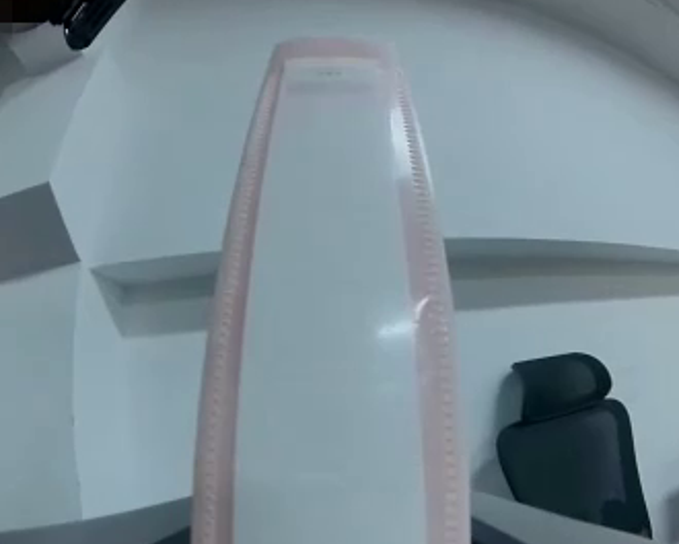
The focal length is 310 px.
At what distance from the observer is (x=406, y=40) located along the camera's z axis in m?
1.108

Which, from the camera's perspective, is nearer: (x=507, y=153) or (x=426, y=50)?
(x=507, y=153)

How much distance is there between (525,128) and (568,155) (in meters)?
0.191

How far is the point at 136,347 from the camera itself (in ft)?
2.497

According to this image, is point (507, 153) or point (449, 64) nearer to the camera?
point (507, 153)

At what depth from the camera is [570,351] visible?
0.863 metres

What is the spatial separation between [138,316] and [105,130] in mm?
560

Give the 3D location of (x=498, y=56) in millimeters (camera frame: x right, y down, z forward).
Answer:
(679, -965, 1173)

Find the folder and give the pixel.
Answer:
(326, 336)

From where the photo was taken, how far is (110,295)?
0.744 m

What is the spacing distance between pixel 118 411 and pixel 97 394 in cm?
9.5

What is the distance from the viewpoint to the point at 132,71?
0.898 metres

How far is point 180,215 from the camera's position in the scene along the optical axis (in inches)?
28.84

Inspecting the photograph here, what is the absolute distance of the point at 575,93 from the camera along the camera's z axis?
1.170 metres

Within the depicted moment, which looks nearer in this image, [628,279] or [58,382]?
[58,382]

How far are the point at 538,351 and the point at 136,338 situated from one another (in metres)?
1.200

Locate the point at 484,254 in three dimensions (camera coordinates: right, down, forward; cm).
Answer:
(43.8, -6.2, 89.7)

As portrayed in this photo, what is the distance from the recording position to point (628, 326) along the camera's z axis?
3.026 feet
